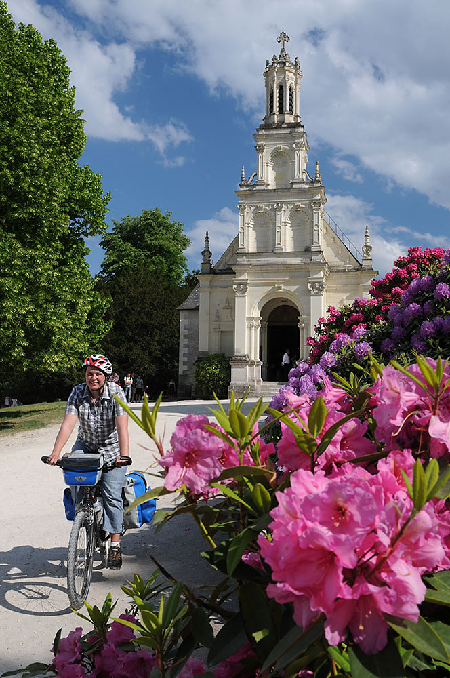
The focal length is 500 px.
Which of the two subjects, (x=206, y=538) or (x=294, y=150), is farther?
(x=294, y=150)

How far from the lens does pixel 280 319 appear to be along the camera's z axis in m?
29.5

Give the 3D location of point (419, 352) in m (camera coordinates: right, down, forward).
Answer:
(1.30, 0.09, 3.32)

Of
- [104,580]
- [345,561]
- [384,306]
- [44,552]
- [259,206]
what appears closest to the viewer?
[345,561]

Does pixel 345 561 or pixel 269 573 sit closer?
pixel 345 561

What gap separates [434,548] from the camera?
0.83m

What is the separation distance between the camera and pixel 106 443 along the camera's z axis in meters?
4.55

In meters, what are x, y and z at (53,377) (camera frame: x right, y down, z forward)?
(-11.03, 2.51, 32.03)

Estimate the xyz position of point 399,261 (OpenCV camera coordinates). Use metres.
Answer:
(3.30, -1.47, 9.41)

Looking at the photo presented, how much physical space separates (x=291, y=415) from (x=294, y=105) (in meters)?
29.5

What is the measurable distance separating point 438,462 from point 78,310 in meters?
15.3

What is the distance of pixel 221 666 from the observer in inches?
47.5

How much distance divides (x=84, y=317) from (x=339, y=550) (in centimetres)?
1582

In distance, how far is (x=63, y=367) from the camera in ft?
49.1

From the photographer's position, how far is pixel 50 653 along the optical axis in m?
3.05

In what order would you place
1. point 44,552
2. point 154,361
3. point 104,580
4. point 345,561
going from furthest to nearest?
point 154,361 > point 44,552 > point 104,580 > point 345,561

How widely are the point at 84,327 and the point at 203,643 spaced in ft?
50.7

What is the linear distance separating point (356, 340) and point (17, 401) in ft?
116

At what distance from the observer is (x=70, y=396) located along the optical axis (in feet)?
15.1

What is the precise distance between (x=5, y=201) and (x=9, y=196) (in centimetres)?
24

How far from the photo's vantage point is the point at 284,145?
26344 millimetres

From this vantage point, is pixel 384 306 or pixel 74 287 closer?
pixel 384 306

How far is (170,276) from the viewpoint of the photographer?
40.6 metres
